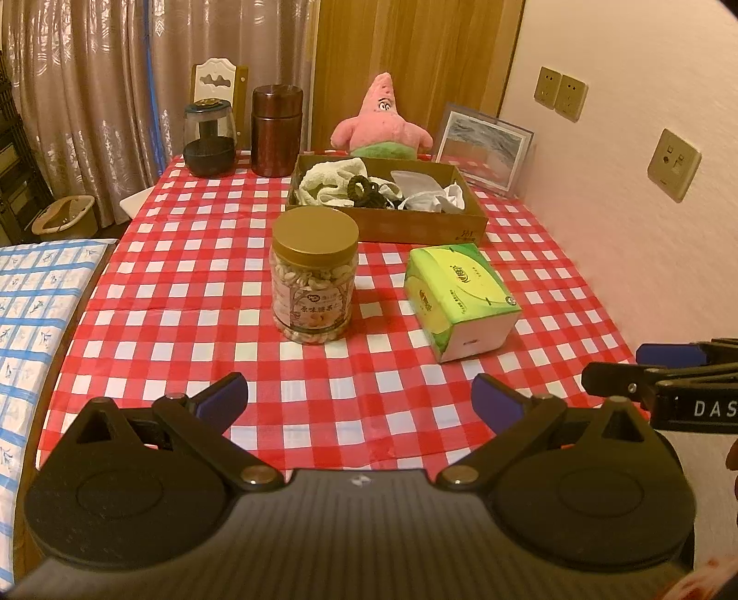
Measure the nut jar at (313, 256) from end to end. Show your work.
True span ≈ 16.2 cm
Endpoints: (312, 343), (314, 206)
Span in pixels = √((314 − 312)² + (343 − 206)²) = 137 px
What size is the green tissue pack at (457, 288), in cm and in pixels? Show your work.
True span ≈ 14.7 cm
Endpoints: (437, 246), (486, 350)
Span in pixels = √((486 − 437)² + (350 − 246)²) = 115 px
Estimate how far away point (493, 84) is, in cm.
74.9
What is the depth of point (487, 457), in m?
0.065
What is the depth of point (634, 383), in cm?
12.7
